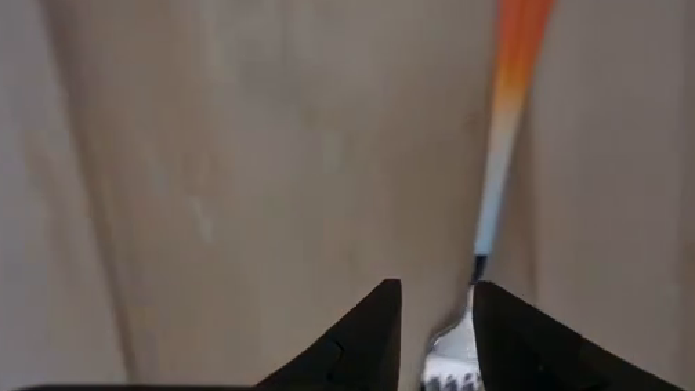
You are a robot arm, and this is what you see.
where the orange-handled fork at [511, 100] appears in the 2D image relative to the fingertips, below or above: Above.
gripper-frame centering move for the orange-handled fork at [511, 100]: Right: 0.023m / up: 0.045m.
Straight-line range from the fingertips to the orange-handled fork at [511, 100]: 0.068m.
